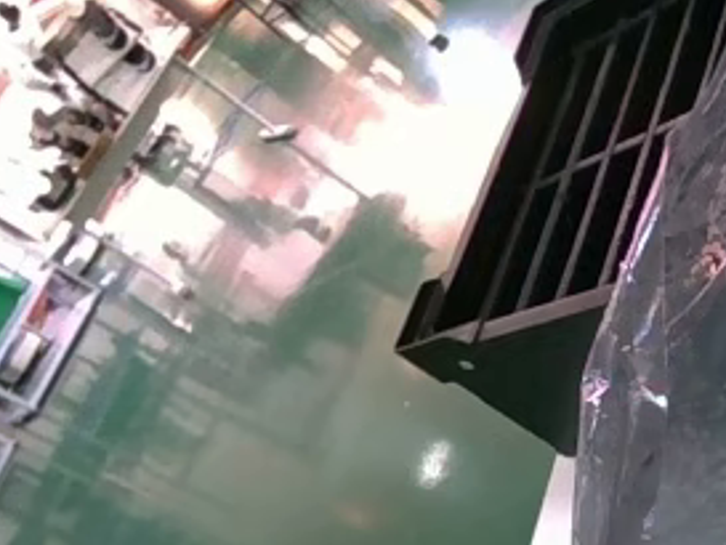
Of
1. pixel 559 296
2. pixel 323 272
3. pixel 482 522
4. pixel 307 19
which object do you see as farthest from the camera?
pixel 307 19

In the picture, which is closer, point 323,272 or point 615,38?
point 615,38

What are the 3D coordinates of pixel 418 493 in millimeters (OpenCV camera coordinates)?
(143, 565, 2651)

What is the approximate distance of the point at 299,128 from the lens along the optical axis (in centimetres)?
546.9

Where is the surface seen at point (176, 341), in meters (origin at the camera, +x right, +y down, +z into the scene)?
(-0.871, 0.340, 5.159)

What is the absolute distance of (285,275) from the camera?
4487 mm

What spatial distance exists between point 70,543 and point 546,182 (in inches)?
175.07

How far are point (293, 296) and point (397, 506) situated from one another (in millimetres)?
1682

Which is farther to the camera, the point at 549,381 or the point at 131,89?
the point at 131,89

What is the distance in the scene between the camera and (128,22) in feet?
15.806

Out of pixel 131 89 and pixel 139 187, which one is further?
pixel 139 187

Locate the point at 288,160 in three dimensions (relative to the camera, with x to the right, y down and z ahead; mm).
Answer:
(-348, -537, 5352)

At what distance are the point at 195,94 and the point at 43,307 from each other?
1.838 meters

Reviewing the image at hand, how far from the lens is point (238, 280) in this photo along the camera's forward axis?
16.192ft

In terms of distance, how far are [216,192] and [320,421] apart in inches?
113.18

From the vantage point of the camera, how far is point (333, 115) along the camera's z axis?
5152 mm

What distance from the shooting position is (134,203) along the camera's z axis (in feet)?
24.401

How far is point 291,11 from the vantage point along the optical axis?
693.4 centimetres

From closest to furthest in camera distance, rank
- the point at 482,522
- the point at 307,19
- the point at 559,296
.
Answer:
the point at 559,296 → the point at 482,522 → the point at 307,19

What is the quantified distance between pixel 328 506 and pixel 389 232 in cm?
116.5

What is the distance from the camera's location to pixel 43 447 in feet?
19.779

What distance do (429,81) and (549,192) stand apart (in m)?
3.734

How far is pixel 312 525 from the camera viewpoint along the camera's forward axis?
303.1 cm
